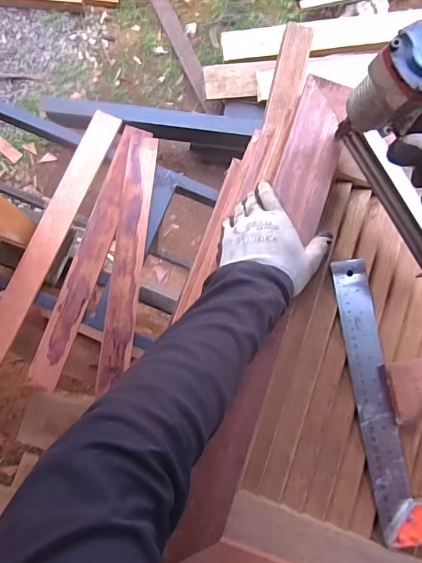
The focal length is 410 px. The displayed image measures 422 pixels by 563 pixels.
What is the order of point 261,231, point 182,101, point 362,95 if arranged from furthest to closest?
point 182,101, point 261,231, point 362,95

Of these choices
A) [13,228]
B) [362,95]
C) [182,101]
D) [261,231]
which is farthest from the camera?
[182,101]

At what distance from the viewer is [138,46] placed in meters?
2.070

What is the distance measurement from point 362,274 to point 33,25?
2.289 meters

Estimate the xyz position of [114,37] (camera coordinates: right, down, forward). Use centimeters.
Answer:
(-52.8, -132.3, 205.4)

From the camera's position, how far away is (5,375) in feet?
5.969

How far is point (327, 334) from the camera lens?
49.7cm

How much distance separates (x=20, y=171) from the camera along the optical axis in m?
1.901

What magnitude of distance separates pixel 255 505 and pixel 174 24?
2.309 metres

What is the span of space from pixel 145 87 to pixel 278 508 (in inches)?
81.83

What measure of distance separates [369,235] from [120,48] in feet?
6.808

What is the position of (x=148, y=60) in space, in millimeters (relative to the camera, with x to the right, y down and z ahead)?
(-340, -1191, 2064)

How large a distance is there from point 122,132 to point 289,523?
2.665 ft

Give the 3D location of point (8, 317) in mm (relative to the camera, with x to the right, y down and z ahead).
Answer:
(-437, 72, 831)

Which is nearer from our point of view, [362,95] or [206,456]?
[362,95]

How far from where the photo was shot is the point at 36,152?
1953mm

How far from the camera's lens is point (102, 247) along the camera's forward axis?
0.877m

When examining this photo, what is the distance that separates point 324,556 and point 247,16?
236.5cm

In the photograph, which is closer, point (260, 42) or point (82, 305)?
point (82, 305)

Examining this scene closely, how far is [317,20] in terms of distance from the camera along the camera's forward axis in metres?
2.118

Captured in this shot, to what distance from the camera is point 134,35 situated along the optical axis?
81.53 inches

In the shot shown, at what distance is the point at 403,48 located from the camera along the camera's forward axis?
1.063 ft

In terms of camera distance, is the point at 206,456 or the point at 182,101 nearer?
the point at 206,456
